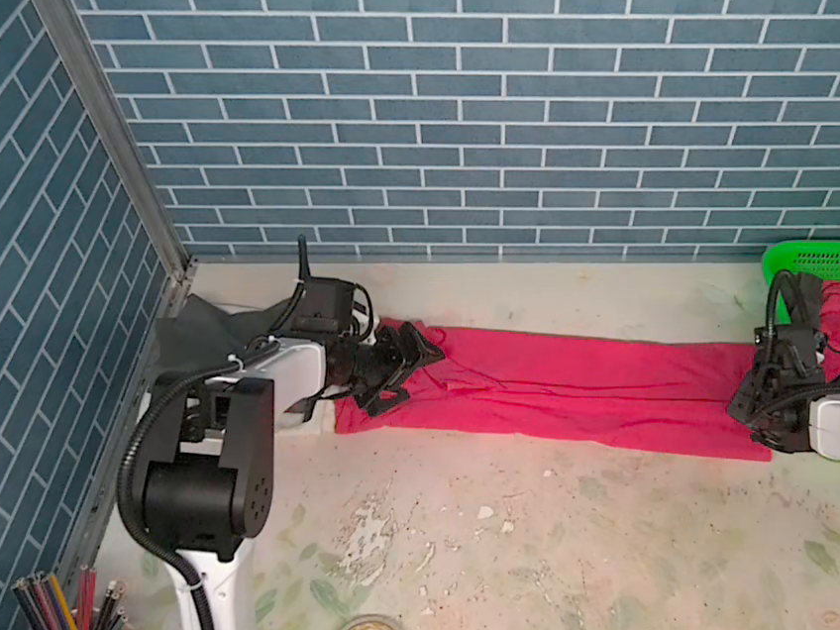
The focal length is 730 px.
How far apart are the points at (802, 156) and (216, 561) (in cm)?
98.2
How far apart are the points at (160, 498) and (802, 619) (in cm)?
72.4
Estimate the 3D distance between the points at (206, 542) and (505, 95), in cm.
71.6
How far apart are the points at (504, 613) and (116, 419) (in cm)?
65.4
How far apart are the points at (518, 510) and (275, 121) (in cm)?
65.4
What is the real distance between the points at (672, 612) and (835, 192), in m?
0.72
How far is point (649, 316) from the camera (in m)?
1.17
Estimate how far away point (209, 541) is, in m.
0.57
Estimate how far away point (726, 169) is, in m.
1.14
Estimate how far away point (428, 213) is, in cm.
120.2
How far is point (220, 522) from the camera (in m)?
0.56
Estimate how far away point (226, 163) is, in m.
1.12
